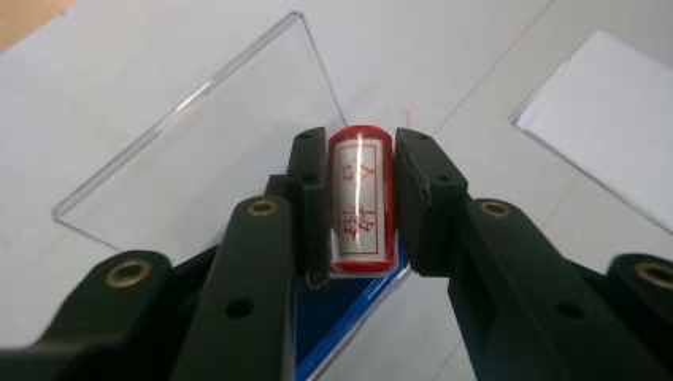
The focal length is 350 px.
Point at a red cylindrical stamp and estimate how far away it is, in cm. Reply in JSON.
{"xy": [361, 172], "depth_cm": 10.5}
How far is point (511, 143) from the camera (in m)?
0.236
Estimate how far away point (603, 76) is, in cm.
24.8
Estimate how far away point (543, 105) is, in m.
0.242
